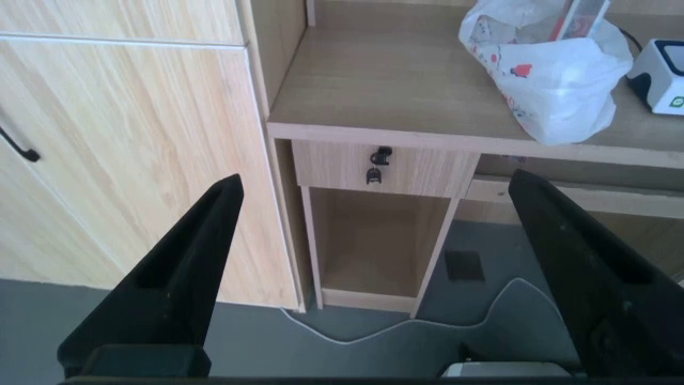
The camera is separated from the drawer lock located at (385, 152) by 20.8 inches.
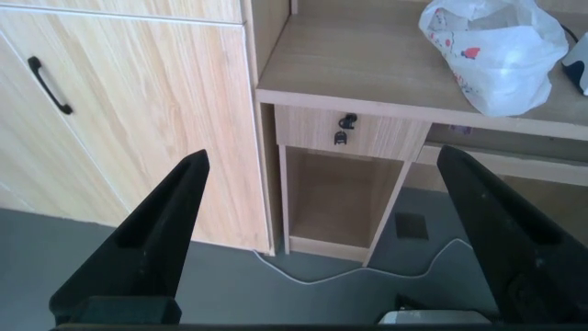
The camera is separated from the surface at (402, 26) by 27.1 inches.
